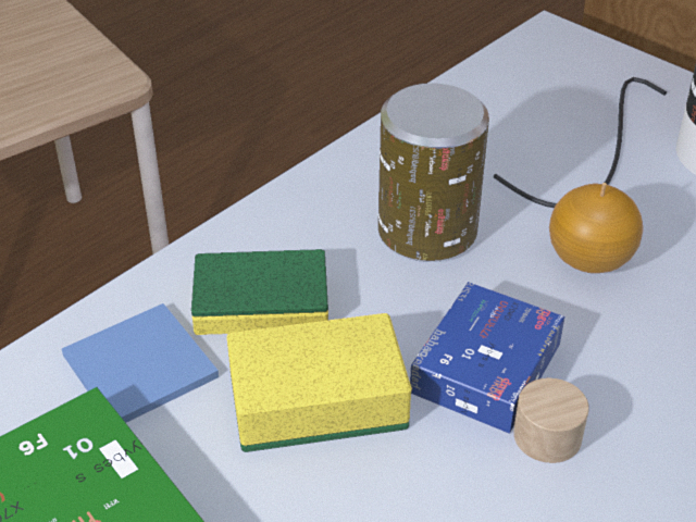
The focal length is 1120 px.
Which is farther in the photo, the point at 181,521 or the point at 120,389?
the point at 120,389

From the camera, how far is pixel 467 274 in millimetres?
804

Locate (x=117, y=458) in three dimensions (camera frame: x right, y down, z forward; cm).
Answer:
(-13.2, 11.4, 64.4)

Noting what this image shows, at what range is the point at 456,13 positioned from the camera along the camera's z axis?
2704mm

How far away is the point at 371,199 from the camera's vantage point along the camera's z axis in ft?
2.846

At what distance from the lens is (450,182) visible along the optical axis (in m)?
0.761

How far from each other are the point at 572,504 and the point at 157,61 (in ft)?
6.757

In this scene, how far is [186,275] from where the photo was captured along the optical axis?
80.3 centimetres

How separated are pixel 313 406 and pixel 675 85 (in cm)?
50.4

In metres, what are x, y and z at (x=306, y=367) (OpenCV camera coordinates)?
(-0.026, 0.065, 0.686)

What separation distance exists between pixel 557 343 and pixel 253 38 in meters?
1.997

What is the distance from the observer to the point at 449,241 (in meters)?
0.798

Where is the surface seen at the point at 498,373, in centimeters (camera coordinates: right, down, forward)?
(9.3, 7.0, 69.6)

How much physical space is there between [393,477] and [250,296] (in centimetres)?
16.2

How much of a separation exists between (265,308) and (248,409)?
10.1cm

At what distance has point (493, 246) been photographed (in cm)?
82.7

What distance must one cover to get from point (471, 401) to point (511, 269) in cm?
14.6

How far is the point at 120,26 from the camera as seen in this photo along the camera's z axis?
2.660 meters

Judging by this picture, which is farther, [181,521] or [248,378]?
[248,378]

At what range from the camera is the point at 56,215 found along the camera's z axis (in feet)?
7.016
